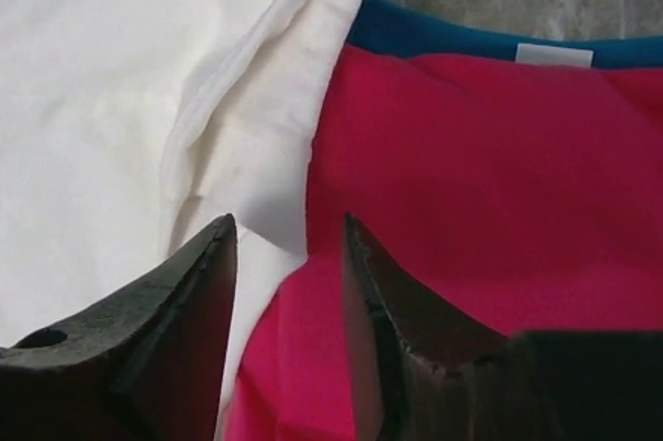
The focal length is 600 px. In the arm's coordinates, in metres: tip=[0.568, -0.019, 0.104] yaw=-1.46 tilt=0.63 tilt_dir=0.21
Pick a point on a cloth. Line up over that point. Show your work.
Cloth: pixel (552, 196)
Spot straight below the gripper: (291, 212)
Gap right in the image ≈ 0.071 m
Gap up in the image ≈ 0.003 m
Image right, in the arm's axes = (cos(yaw), sin(yaw)) = (cos(-1.46), sin(-1.46)) = (0.111, -0.994)
Image up, in the arm's axes = (-sin(yaw), cos(yaw)) = (0.994, 0.111)
Move = gap right · image right + gap up · image up = 0.071 · (0.111, -0.994) + 0.003 · (0.994, 0.111) = (0.011, -0.070) m
Goal = tip + move = (0.568, -0.019) + (0.011, -0.070) = (0.579, -0.089) m
Distance to move = √(0.011² + (-0.070)²) = 0.071 m
Lined up before the move (within 0.02 m)? 0.071 ≥ 0.02, so no
